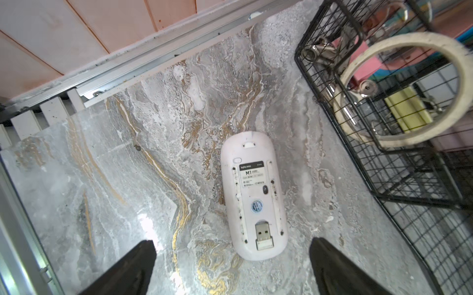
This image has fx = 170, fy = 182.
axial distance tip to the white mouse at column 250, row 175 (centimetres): 6
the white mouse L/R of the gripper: right
